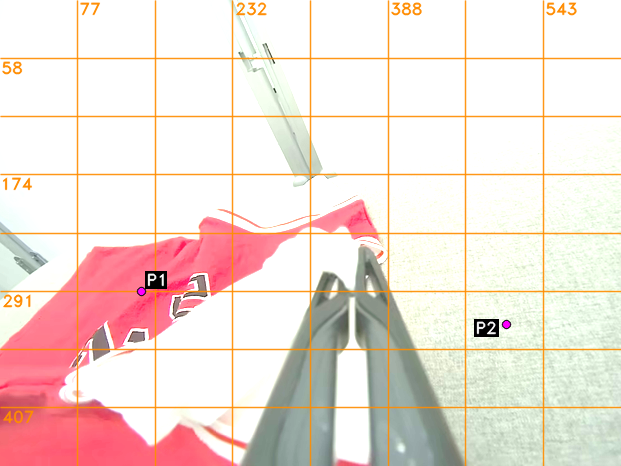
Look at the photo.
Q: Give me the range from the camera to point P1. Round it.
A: 31 cm
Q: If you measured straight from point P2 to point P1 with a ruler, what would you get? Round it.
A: 30 cm
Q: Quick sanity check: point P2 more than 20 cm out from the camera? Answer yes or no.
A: no
